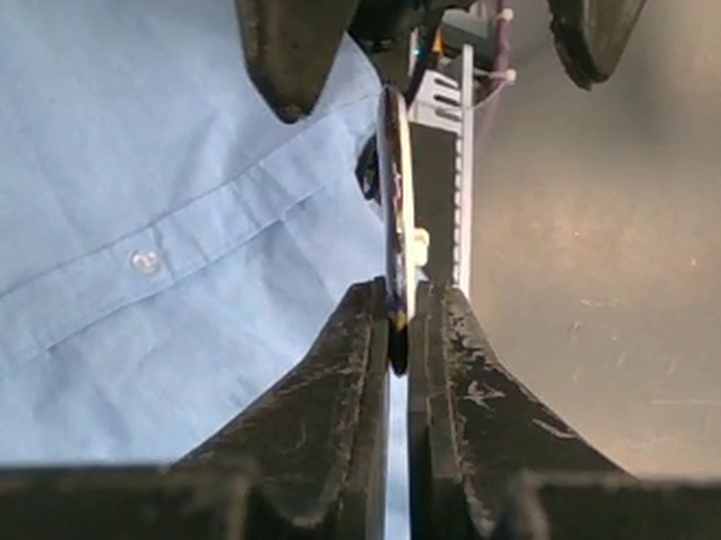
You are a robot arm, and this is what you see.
### Which one is deeper in the image, the surface at (242, 530) or the surface at (170, 42)?
surface at (170, 42)

### How far away does the surface at (719, 64) sit from the point where this was shot, in metres? Roughly is fine. Just the number.
0.68

### Let me know whether the surface at (188, 3) is farther from the camera than 1 meter.
nope

### What's the camera depth reading for the surface at (345, 181), in metres? Roughly is fine. Just the number.
0.46

